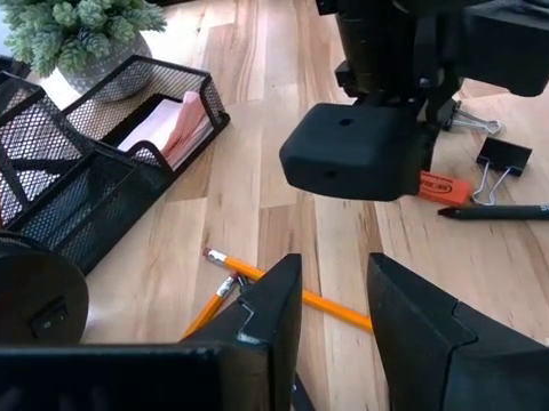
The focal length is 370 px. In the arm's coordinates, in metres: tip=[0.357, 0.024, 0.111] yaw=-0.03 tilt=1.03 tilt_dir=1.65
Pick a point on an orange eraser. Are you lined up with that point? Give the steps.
Orange eraser: pixel (446, 190)
Where the gripper would land, going straight down: (365, 382)
Error right in the image ≈ 0.068 m
Error up in the image ≈ 0.119 m
Image right, in the arm's axes = (cos(yaw), sin(yaw)) = (cos(-0.03), sin(-0.03)) = (1.000, -0.030)
Image up, in the arm's axes = (-sin(yaw), cos(yaw)) = (0.030, 1.000)
Move = error right · image right + error up · image up = 0.068 · (1.000, -0.030) + 0.119 · (0.030, 1.000) = (0.072, 0.117) m
Target = tip + move = (0.357, 0.024) + (0.072, 0.117) = (0.429, 0.141) m
Distance to move = √(0.072² + 0.117²) = 0.137 m
Lined up (within 0.02 m)? 0.137 ≥ 0.02, so no
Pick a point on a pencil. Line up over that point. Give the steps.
Pencil: pixel (217, 257)
Where the gripper would land, going straight down: (365, 382)
Error right in the image ≈ -0.096 m
Error up in the image ≈ 0.082 m
Image right, in the arm's axes = (cos(yaw), sin(yaw)) = (cos(-0.03), sin(-0.03)) = (1.000, -0.030)
Image up, in the arm's axes = (-sin(yaw), cos(yaw)) = (0.030, 1.000)
Move = error right · image right + error up · image up = -0.096 · (1.000, -0.030) + 0.082 · (0.030, 1.000) = (-0.094, 0.085) m
Target = tip + move = (0.357, 0.024) + (-0.094, 0.085) = (0.263, 0.109) m
Distance to move = √((-0.094)² + 0.085²) = 0.127 m
Lined up already (within 0.02 m)? 0.127 ≥ 0.02, so no
